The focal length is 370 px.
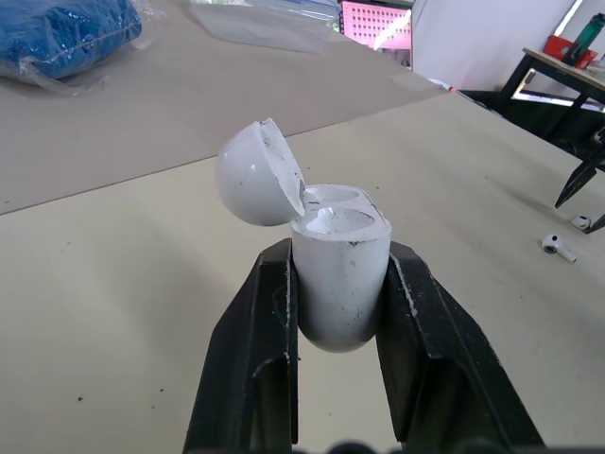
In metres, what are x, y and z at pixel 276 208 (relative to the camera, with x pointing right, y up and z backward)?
(-0.005, 0.004, -0.076)

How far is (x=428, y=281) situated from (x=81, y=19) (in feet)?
1.08

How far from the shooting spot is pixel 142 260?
0.18 metres

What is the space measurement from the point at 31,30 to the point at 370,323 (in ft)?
0.98

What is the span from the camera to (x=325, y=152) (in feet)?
1.09

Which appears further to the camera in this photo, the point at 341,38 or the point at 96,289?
the point at 341,38

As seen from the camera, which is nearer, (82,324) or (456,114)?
(82,324)

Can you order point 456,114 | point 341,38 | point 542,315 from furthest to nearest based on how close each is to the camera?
point 341,38 → point 456,114 → point 542,315

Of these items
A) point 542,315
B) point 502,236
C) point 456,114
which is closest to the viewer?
point 542,315

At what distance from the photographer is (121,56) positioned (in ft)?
1.15

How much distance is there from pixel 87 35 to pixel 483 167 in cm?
40.4

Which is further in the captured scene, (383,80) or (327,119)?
(383,80)

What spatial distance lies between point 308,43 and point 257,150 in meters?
0.53

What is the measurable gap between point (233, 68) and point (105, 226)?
284mm

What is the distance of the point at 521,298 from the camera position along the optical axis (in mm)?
257

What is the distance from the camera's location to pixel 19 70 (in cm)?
24.7

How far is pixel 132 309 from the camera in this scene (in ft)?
0.54

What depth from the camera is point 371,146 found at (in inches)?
14.55

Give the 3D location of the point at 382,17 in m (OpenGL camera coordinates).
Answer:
(0.221, 0.584, -1.016)

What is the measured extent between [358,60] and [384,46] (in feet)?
1.68

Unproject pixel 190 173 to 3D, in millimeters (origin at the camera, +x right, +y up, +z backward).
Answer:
(-75, 37, -250)

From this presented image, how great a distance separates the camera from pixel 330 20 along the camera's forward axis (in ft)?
1.74

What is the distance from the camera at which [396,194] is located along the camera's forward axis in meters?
0.31
